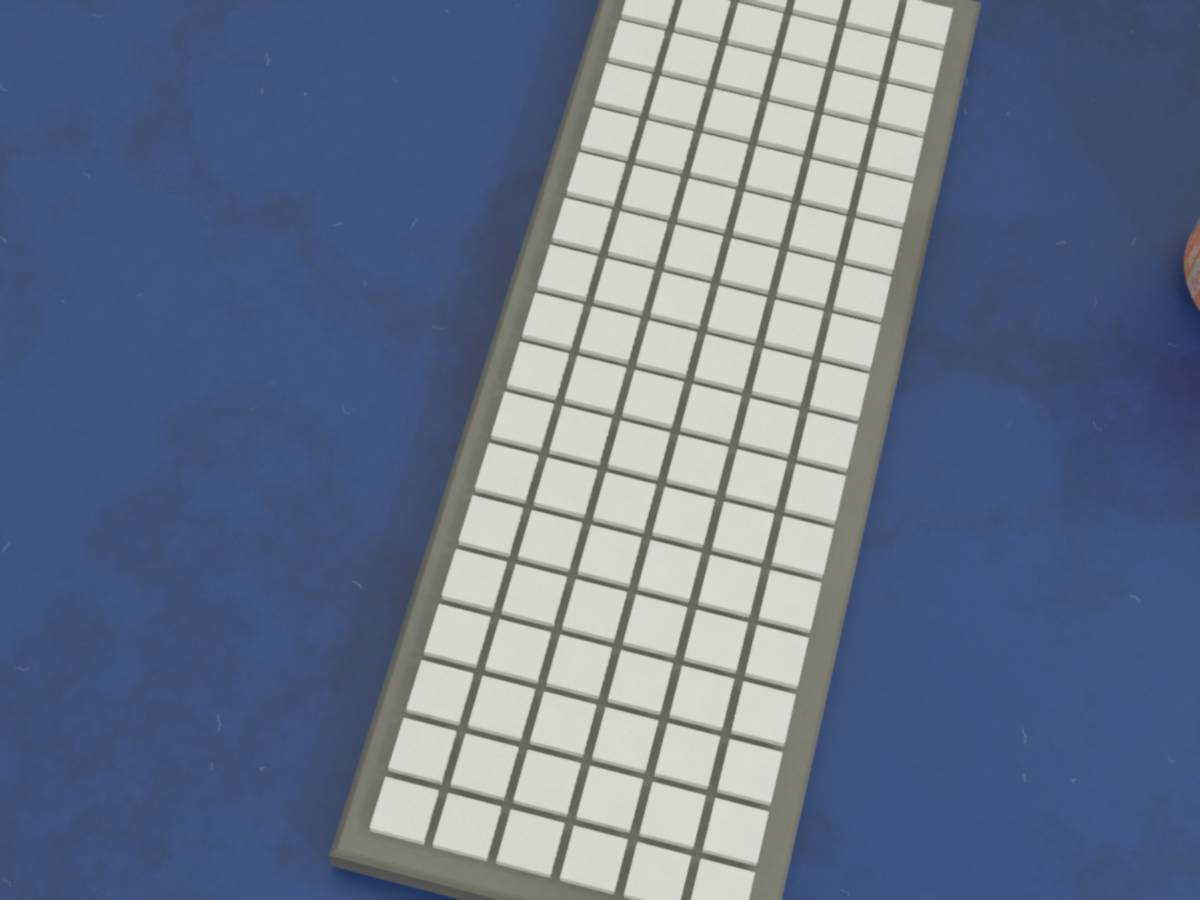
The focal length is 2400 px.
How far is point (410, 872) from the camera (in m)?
0.69
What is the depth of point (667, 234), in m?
0.79
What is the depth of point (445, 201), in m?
0.81
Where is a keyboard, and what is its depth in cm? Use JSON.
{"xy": [667, 461], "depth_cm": 75.6}
